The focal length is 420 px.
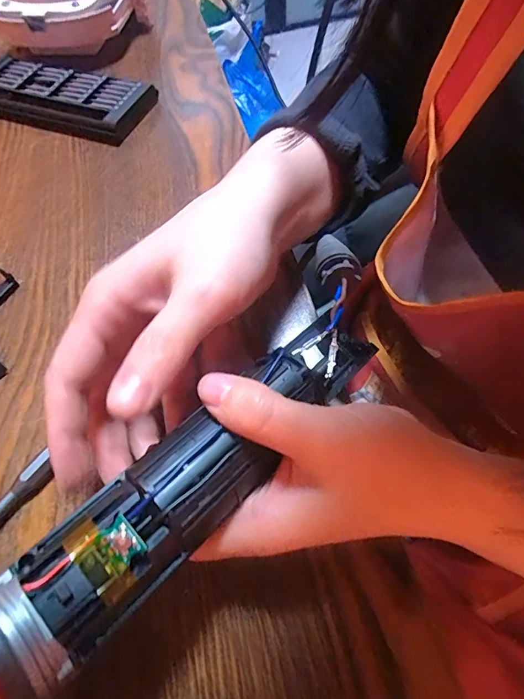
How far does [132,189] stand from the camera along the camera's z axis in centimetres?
29.9

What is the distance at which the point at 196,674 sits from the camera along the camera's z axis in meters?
0.163

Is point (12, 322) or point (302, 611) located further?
point (12, 322)

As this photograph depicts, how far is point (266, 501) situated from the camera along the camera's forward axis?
147 mm

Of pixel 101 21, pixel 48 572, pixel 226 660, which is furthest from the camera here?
pixel 101 21

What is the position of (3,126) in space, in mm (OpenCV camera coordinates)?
(-220, -189, 341)

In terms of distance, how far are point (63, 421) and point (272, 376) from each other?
78mm

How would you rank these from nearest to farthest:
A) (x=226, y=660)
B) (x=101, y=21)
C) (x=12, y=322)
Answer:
(x=226, y=660), (x=12, y=322), (x=101, y=21)

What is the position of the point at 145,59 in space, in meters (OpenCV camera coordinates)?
(-0.111, -0.275, 0.386)

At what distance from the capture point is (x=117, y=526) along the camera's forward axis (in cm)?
12.5

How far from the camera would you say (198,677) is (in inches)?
6.41

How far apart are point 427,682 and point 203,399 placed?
5.19 inches

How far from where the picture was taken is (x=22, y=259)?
10.58 inches

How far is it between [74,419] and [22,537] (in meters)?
0.081

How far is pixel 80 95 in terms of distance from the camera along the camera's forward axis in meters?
0.335

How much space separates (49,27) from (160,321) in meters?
0.379

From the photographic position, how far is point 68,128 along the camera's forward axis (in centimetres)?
33.0

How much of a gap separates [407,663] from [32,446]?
0.621 feet

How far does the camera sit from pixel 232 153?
31.4 centimetres

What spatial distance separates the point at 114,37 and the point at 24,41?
3.27 inches

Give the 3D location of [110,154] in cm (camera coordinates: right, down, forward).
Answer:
(-11.9, -15.3, 32.0)

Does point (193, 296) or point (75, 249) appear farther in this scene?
point (75, 249)

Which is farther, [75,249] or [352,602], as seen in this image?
[75,249]
